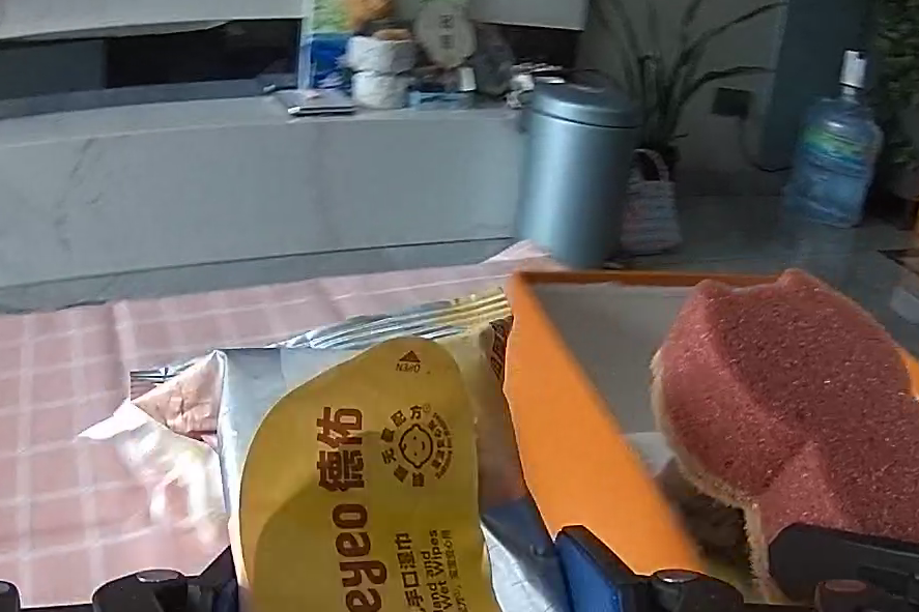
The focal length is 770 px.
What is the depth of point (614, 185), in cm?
162.1
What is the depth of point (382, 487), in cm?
12.6
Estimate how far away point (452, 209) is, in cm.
175.9
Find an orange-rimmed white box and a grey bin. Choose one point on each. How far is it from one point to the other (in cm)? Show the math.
Orange-rimmed white box: at (596, 338), depth ≈ 43.8 cm
Grey bin: at (584, 127), depth ≈ 153.2 cm
Offset in the image plane ≈ 51.9 cm
Depth offset = 153.2 − 43.8 = 109.4 cm
Straight-line distance = √(offset in the image plane² + depth offset²) = √(51.9² + 109.4²) = 121.1 cm
